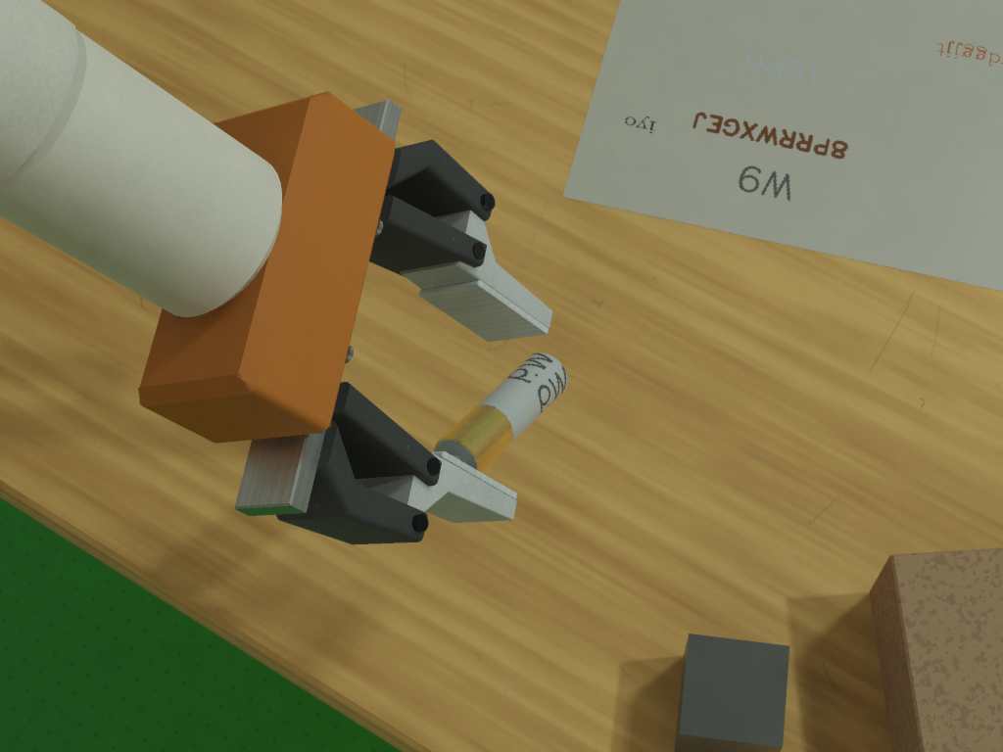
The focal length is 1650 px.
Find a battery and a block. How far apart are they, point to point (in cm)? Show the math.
Battery: at (505, 411), depth ~ 45.3 cm
Block: at (732, 695), depth ~ 50.0 cm
Offset across the image ~ 11.1 cm
Depth offset = 50.0 - 45.3 = 4.7 cm
Distance = sqrt(offset across the image**2 + depth offset**2) = sqrt(11.1**2 + 4.7**2) = 12.1 cm
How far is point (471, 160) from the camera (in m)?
0.612
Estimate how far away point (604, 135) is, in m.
0.614
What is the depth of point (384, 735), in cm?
54.4
